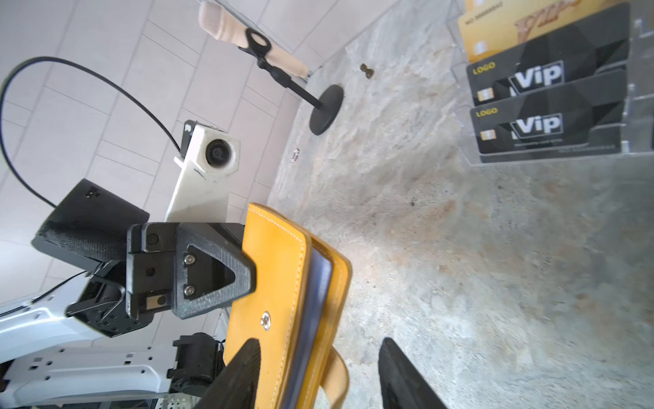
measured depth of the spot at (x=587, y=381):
14.5 cm
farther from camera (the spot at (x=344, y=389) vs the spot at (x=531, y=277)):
the spot at (x=531, y=277)
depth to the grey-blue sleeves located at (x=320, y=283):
10.9 cm
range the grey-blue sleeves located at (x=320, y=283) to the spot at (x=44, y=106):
78.4 cm
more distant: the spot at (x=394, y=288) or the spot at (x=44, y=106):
the spot at (x=44, y=106)
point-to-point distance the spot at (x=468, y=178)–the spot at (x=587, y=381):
16.6 cm
